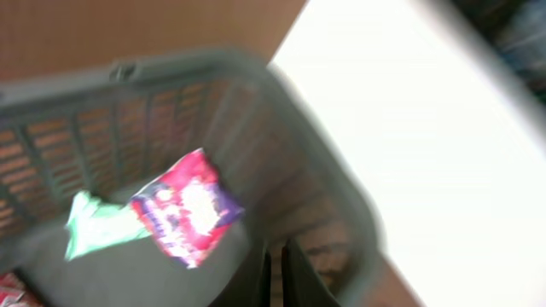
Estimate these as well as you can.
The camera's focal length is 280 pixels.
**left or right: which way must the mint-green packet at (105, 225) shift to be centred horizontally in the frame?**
right

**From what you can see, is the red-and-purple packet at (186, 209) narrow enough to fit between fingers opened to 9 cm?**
no

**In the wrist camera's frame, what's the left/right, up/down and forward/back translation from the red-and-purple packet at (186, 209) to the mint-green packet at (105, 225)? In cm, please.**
left 9.7 cm, down 1.4 cm and back 3.9 cm

